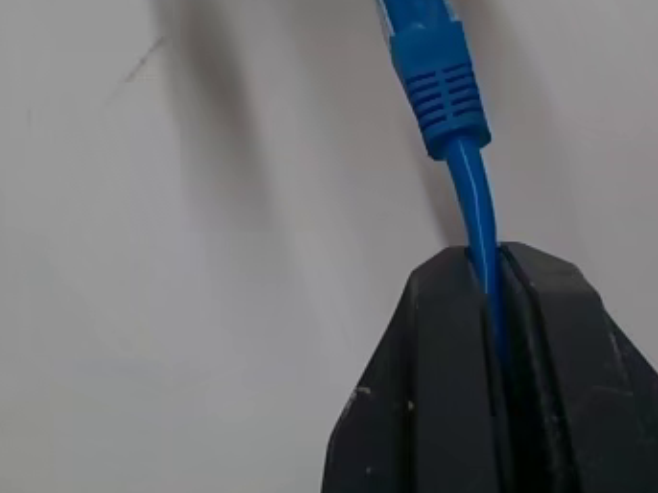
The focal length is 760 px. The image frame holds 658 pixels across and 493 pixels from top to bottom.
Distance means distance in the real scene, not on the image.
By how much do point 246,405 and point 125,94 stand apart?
0.086m

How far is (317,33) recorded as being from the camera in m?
0.192

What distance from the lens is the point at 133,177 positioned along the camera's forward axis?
7.08 inches

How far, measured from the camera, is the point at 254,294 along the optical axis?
0.162 meters

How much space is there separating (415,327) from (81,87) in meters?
0.146

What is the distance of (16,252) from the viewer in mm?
176

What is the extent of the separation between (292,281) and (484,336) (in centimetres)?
9.2

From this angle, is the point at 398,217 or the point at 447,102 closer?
the point at 447,102

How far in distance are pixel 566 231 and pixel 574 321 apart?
0.310 feet

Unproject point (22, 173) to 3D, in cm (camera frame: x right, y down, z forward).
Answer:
(-7.1, -1.7, 18.4)

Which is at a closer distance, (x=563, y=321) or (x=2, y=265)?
(x=563, y=321)

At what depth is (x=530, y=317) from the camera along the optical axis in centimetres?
7.5

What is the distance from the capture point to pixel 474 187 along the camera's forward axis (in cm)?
10.1

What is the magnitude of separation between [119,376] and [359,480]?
0.343ft

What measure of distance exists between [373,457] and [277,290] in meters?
0.099

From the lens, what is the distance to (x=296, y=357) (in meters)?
0.155

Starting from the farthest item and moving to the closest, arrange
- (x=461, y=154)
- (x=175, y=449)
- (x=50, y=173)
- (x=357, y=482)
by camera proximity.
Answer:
(x=50, y=173) > (x=175, y=449) > (x=461, y=154) > (x=357, y=482)

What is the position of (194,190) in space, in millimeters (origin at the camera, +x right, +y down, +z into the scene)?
(-30, -13, 175)

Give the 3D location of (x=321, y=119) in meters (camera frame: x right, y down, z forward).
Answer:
(-0.002, -0.030, 0.181)

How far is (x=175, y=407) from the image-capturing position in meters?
0.154

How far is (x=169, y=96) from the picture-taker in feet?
0.619

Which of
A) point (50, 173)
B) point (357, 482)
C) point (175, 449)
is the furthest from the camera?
point (50, 173)

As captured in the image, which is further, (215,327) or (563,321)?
(215,327)
